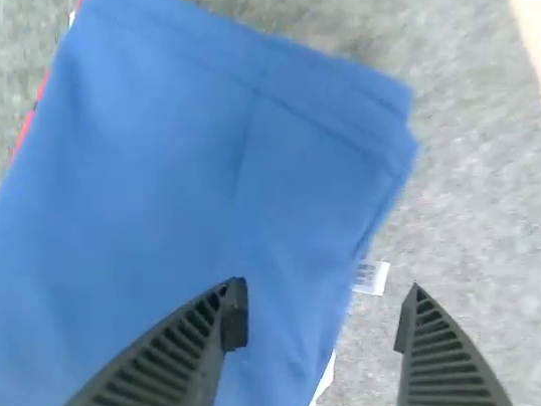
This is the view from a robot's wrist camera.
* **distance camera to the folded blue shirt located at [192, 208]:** 17.4 centimetres
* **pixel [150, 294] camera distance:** 17.2 centimetres
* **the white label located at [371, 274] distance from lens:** 18.5 centimetres
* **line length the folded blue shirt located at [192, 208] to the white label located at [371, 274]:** 7.7 centimetres
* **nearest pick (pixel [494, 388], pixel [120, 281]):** Pixel [494, 388]
